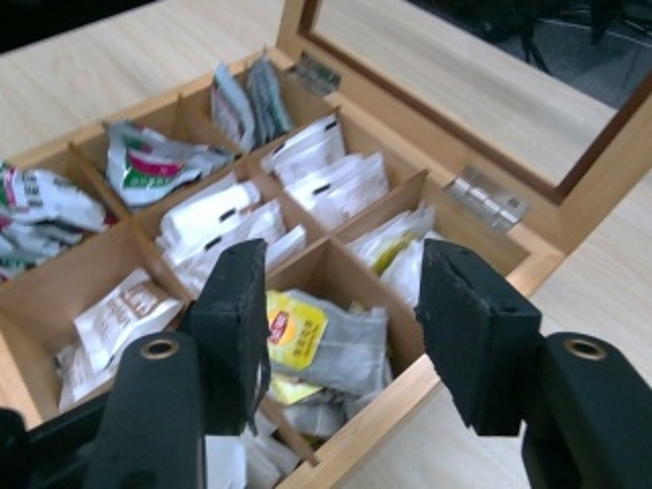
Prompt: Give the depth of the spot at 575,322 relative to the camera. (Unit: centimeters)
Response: 27.8 cm

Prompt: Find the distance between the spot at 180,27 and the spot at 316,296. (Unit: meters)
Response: 0.365 m

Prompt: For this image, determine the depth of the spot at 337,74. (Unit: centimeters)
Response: 27.7 cm

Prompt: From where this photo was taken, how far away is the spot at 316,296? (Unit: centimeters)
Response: 23.5 cm

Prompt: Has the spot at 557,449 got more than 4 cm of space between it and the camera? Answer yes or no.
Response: yes

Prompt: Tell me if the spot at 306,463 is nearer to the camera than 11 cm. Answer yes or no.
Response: no

